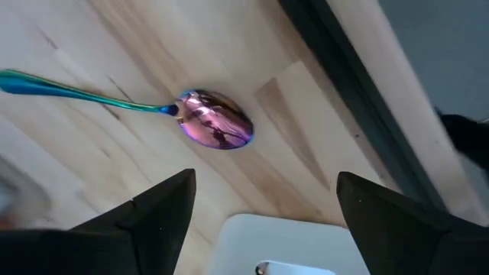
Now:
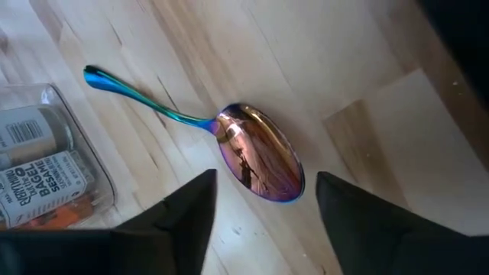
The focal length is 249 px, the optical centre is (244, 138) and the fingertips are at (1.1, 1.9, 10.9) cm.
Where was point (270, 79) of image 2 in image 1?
[215, 69]
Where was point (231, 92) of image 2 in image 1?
[184, 81]
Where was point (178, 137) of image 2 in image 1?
[134, 125]
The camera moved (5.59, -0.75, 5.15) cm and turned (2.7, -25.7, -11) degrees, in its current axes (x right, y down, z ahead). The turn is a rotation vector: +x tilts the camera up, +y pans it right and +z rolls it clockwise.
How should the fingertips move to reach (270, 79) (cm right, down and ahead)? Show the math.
Same point in image 1: (215, 69)
Lens distortion: small
Corrected for the turn = (215, 69) rotated by (-2.7, 25.7, 11) degrees = (343, 84)
Shift in x = 343 - 270 = 73 px
Pixels from centre = 343 - 244 = 99 px
Depth = (focal length × move right - pixels from centre × move ahead) / shift = (249 × 5.59 - 99 × 5.15) / 73 = (1391.91 - 509.85) / 73 = 882.06 / 73 = 12.1 cm
Right of the camera = (x - centre x) × depth / focal length = (270 - 244) × 12.1 / 249 = 1.3 cm
Down from the camera = (y - centre y) × depth / focal length = (79 - 138) × 12.1 / 249 = -2.9 cm
Offset = (right, down, depth) - fingertips = (1.3, -2.9, 12.1) - (1.1, 1.9, 10.9) = (0.2, -4.8, 1.2) cm
Between the fingers? no
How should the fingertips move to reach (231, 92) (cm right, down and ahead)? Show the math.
Same point in image 1: (184, 81)
Lens distortion: small
Corrected for the turn = (184, 81) rotated by (-2.7, 25.7, 11) degrees = (308, 94)
Shift in x = 308 - 231 = 77 px
Pixels from centre = 308 - 244 = 64 px
Depth = (focal length × move right - pixels from centre × move ahead) / shift = (249 × 5.59 - 64 × 5.15) / 77 = (1391.91 - 329.6) / 77 = 1062.31 / 77 = 13.8 cm
Right of the camera = (x - centre x) × depth / focal length = (231 - 244) × 13.8 / 249 = -0.7 cm
Down from the camera = (y - centre y) × depth / focal length = (92 - 138) × 13.8 / 249 = -2.5 cm
Offset = (right, down, depth) - fingertips = (-0.7, -2.5, 13.8) - (1.1, 1.9, 10.9) = (-1.8, -4.4, 2.9) cm
Between the fingers? no
